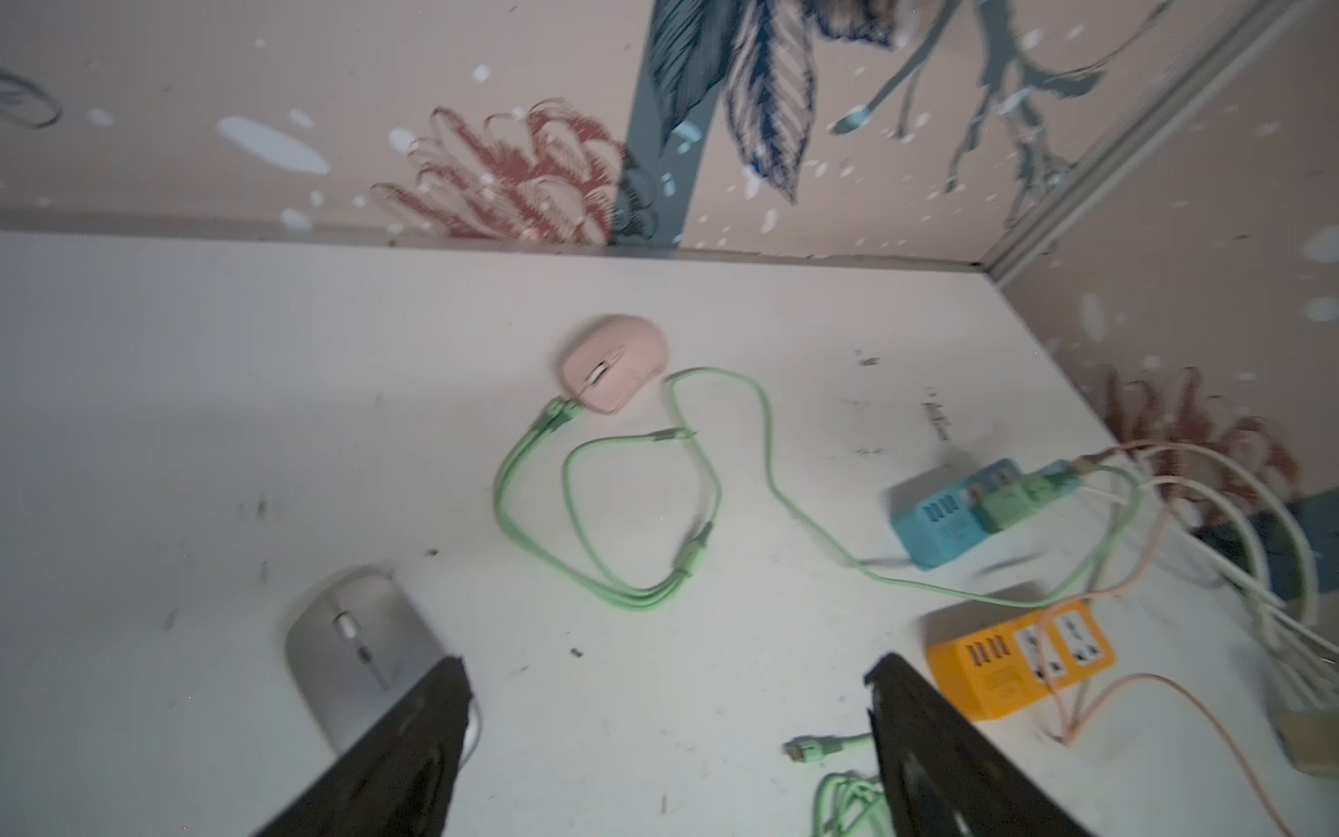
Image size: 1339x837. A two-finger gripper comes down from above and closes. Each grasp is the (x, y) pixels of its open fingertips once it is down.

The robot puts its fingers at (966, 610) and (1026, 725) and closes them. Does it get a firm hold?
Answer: Yes

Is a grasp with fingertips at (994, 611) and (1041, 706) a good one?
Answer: Yes

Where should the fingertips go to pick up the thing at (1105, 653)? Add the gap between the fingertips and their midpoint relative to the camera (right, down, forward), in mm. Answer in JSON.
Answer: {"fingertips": [[988, 610], [1041, 711]], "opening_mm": 70, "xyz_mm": [276, 186, 374]}

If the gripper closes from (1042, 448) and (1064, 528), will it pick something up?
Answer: Yes

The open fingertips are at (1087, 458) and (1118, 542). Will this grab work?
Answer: No

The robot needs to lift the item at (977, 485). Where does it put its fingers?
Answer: [[1016, 455], [1061, 524]]

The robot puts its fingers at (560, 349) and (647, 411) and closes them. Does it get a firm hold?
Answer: Yes

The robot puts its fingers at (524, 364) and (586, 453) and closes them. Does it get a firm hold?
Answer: No

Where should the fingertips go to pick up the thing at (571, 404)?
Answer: [[573, 345], [643, 406]]

